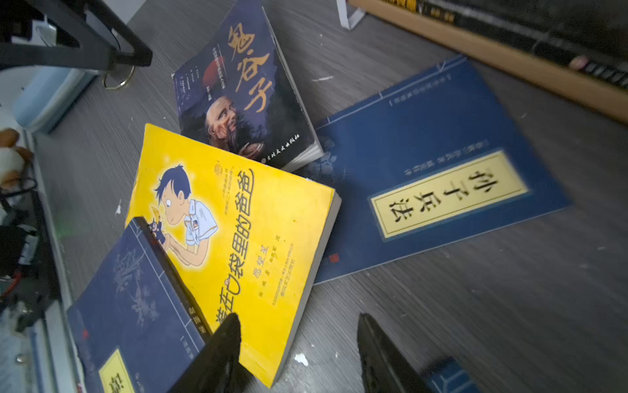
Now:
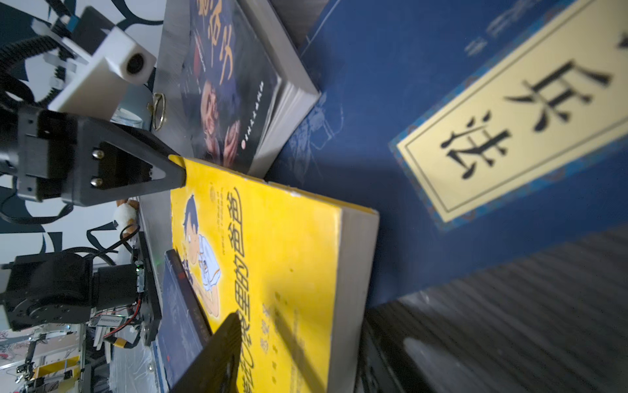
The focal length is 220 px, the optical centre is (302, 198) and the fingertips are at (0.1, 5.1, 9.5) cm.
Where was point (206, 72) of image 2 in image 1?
[225, 89]
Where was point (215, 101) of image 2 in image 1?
[233, 117]
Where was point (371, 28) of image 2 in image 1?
[366, 139]
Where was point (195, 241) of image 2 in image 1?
[181, 205]
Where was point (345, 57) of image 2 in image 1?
[348, 144]
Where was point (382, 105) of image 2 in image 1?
[366, 177]
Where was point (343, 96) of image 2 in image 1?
[346, 163]
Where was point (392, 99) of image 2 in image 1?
[371, 176]
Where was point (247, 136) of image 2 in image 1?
[270, 157]
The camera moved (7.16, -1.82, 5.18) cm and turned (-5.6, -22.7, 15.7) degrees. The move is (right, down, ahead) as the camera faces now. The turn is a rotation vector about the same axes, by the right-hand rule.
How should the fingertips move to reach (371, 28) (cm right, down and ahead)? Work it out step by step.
Same point in image 1: (366, 139)
Lens distortion: small
Corrected for the turn = (366, 139) rotated by (5.6, 22.7, -15.7) degrees = (454, 66)
Disparity in x = 454 − 371 = 83 px
Pixels from centre = 454 − 302 = 152 px
Depth = (focal length × move right − pixels from centre × move ahead) / disparity = (220 × 7.16 − 152 × 5.18) / 83 = (1575.2 − 787.36) / 83 = 787.84 / 83 = 9.5 cm
Right of the camera ≈ 3.0 cm
Down from the camera ≈ -6.9 cm
Offset = (right, down, depth) − fingertips = (3.0, -6.9, 9.5) − (0.1, 5.1, 9.5) = (2.9, -12.0, 0.0) cm
Would closing now pinch that exact spot? no
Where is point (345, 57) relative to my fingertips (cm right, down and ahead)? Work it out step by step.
Same point in image 1: (348, 144)
Lens distortion: small
Corrected for the turn = (348, 144) rotated by (5.6, 22.7, -15.7) degrees = (431, 83)
Disparity in x = 431 − 345 = 86 px
Pixels from centre = 431 − 302 = 129 px
Depth = (focal length × move right − pixels from centre × move ahead) / disparity = (220 × 7.16 − 129 × 5.18) / 86 = (1575.2 − 668.22) / 86 = 906.98 / 86 = 10.5 cm
Right of the camera ≈ 2.1 cm
Down from the camera ≈ -6.2 cm
Offset = (right, down, depth) − fingertips = (2.1, -6.2, 10.5) − (0.1, 5.1, 9.5) = (2.0, -11.3, 1.0) cm
Would closing now pinch that exact spot? no
